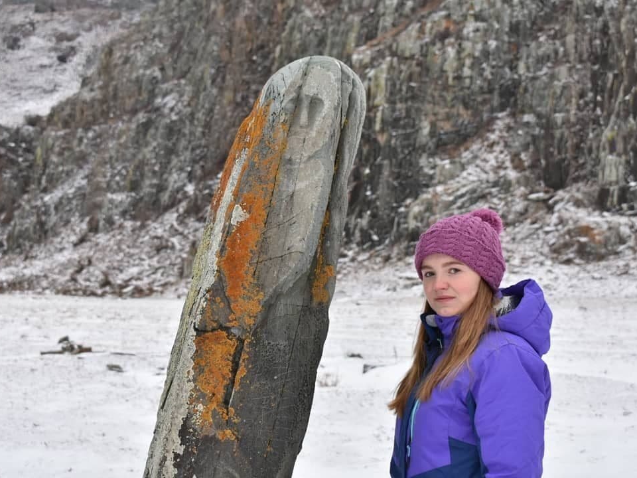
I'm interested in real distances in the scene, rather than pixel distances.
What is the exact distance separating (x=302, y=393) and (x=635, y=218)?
732 inches

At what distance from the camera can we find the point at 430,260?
248 centimetres

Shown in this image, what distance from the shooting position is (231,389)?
3149 millimetres

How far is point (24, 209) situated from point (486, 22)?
25.1 m

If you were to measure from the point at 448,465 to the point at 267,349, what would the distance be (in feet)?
4.20

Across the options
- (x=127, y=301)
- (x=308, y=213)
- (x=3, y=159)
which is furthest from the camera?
(x=3, y=159)

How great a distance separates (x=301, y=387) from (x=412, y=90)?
73.3 ft

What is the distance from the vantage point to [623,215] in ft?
63.2

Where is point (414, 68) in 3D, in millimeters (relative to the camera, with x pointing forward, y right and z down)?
(24386, 3767, -6692)

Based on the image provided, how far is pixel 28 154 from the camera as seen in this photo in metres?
36.9

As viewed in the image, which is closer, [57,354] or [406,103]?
[57,354]

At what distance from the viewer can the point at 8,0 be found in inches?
2408

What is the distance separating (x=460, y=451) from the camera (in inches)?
85.3

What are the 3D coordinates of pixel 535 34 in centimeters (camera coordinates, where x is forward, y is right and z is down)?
(2380, 828, -783)

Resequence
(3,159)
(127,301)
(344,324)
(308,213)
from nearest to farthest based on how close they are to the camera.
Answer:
(308,213) < (344,324) < (127,301) < (3,159)

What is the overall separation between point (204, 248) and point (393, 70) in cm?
2227

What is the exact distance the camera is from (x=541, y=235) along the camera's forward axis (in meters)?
19.6

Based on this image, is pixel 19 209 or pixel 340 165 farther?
pixel 19 209

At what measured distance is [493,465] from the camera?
79.1 inches

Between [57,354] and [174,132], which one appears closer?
[57,354]

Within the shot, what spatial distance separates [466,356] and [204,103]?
31.0 m

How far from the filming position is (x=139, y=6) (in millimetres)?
61805

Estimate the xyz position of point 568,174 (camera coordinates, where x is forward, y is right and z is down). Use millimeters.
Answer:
(21411, 8605, -2200)
